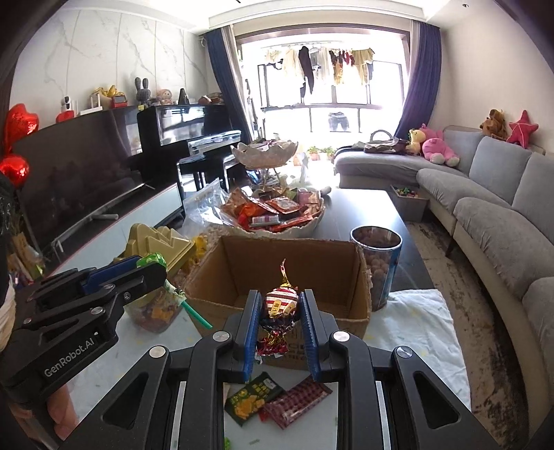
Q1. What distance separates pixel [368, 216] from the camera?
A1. 0.7 meters from the camera.

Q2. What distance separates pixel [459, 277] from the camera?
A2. 0.9 meters from the camera.

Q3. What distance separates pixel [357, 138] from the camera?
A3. 3.6 meters from the camera.

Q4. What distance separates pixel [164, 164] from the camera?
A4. 1.5 meters from the camera.

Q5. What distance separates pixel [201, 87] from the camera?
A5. 2.2 meters from the camera.

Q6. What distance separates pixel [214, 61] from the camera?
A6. 2.0 meters from the camera.

